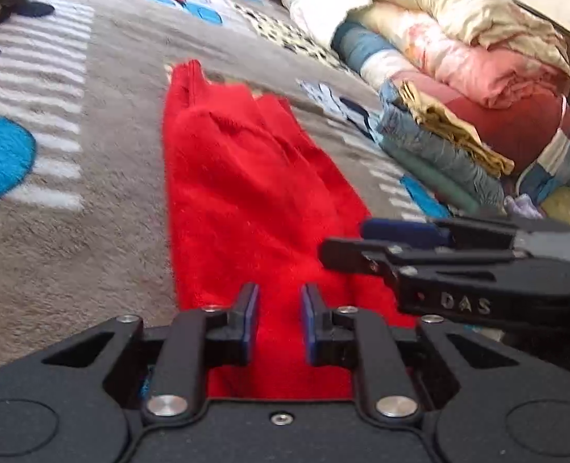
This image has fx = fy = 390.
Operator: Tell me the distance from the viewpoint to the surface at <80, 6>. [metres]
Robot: 0.340 metres
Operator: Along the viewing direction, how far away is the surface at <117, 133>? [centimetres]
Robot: 22.8 centimetres
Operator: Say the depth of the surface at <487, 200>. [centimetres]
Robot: 50.3 centimetres
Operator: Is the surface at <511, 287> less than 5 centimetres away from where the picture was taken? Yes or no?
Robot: no
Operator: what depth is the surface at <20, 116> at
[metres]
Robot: 0.185 metres
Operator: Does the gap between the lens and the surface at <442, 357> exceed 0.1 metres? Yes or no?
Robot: no
